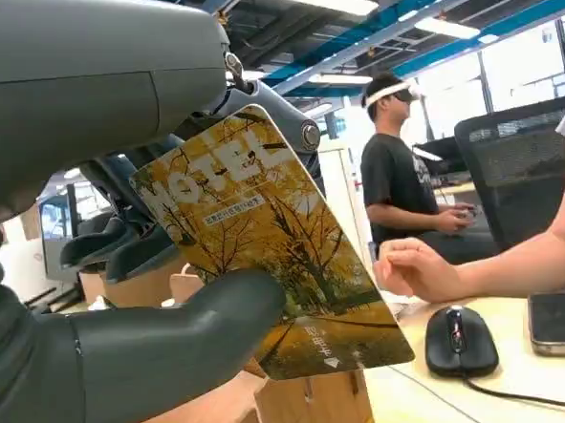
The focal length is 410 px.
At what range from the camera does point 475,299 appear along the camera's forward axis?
1.664 feet

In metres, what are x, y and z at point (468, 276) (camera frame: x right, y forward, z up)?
(0.238, 0.521, -0.083)

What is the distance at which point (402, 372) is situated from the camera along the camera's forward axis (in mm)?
361

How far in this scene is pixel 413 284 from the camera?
20.52 inches

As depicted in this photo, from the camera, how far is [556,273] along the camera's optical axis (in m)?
0.515

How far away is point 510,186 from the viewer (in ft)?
2.665

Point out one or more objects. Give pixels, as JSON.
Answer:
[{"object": "printed card", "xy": [273, 253]}]

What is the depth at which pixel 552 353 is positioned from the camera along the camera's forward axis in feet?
1.095

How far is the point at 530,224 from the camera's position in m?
0.794

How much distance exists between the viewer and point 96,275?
2.673 feet
